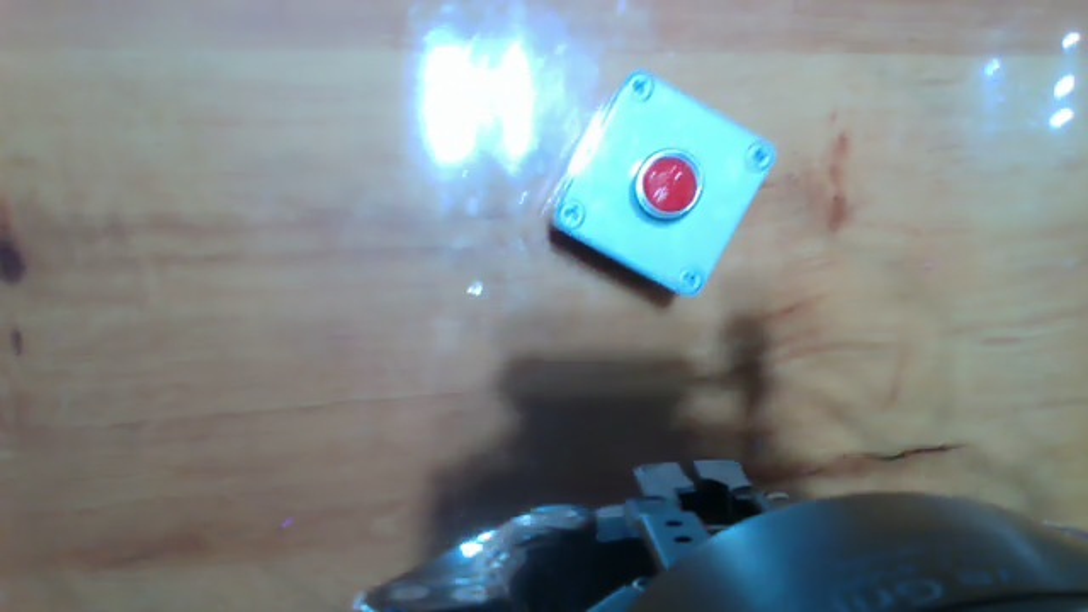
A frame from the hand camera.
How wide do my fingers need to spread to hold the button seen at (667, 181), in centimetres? To grasp the button seen at (667, 181), the gripper must open about 3 cm.
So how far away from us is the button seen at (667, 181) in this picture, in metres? From where the picture was taken, the button seen at (667, 181) is about 0.32 m away.
